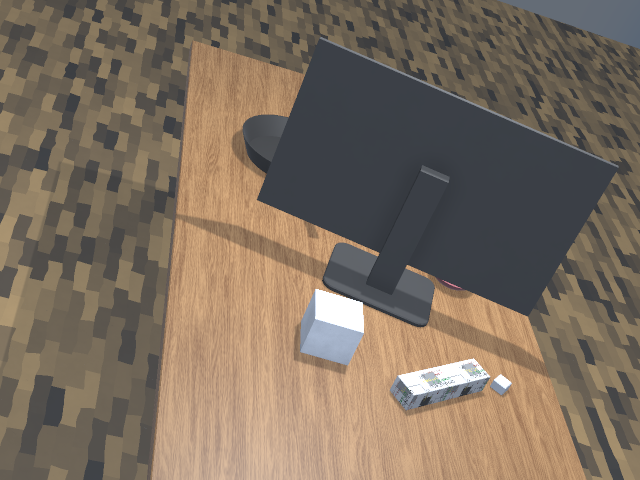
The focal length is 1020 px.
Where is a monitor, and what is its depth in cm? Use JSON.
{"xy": [426, 188], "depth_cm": 185.2}
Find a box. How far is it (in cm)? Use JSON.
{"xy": [331, 327], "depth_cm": 172.5}
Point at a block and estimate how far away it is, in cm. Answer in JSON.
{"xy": [500, 384], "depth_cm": 185.5}
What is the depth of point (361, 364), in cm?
178.9
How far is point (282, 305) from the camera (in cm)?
184.6
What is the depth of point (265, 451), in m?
1.538
